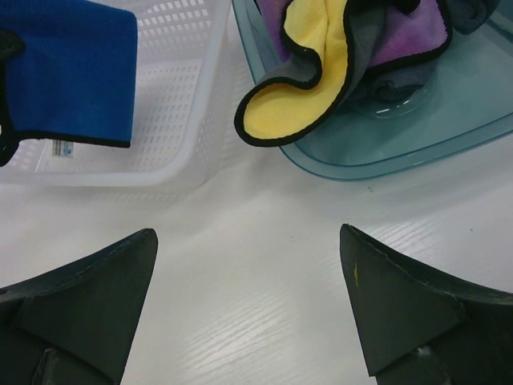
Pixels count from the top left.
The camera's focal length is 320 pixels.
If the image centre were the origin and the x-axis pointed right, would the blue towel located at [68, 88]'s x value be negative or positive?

negative

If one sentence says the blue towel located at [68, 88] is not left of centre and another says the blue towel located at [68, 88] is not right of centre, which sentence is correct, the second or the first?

the second

